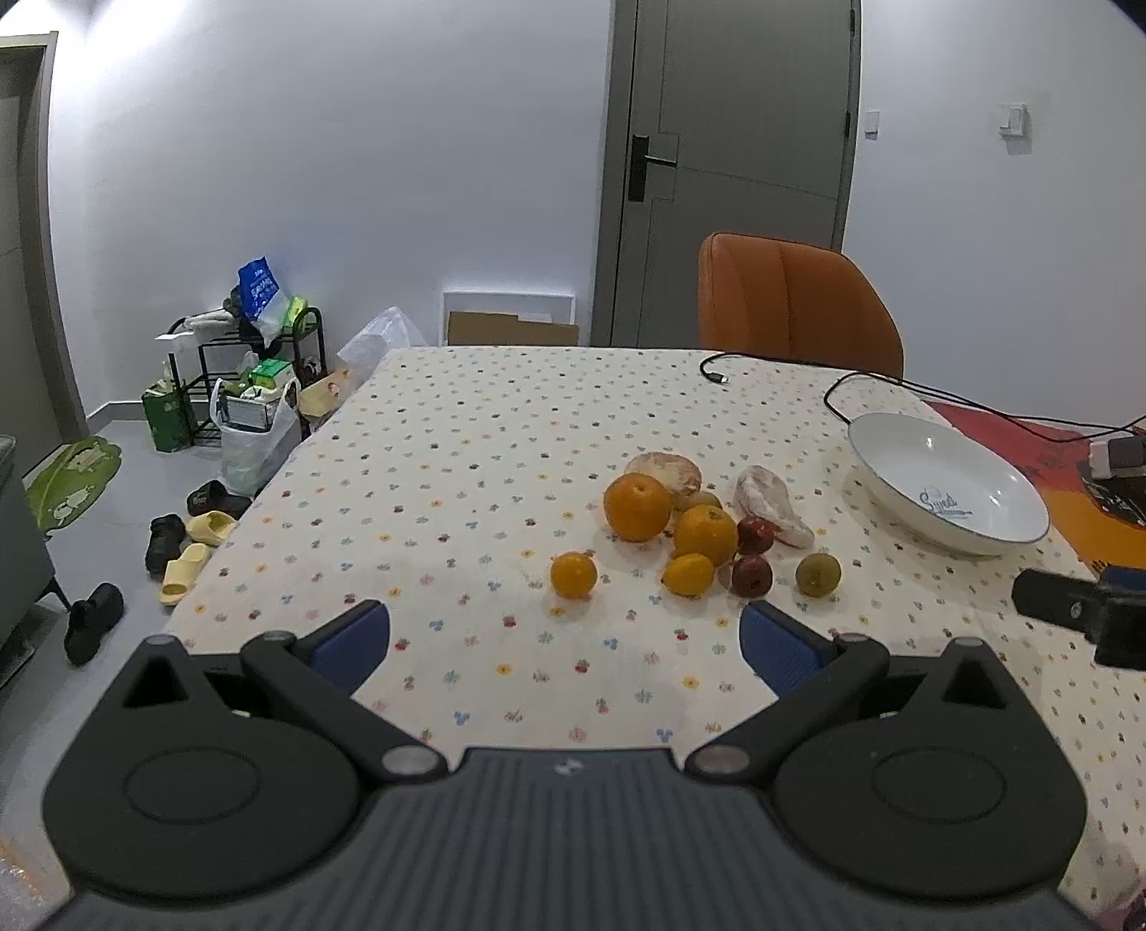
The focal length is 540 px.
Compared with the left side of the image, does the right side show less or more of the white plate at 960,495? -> more
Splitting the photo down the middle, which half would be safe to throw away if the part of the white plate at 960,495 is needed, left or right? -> left
